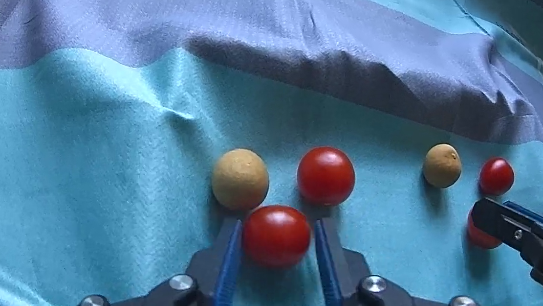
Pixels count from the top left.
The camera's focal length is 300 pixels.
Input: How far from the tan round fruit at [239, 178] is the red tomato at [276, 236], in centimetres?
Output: The distance from the red tomato at [276, 236] to the tan round fruit at [239, 178] is 2.8 cm.
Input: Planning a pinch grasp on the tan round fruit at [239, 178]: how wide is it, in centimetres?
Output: The tan round fruit at [239, 178] is approximately 2.5 cm in width.
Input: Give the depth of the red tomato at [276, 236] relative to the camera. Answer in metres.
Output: The red tomato at [276, 236] lies at roughly 0.114 m from the camera.
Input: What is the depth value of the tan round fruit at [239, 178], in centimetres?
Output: The camera is separated from the tan round fruit at [239, 178] by 12.1 cm.
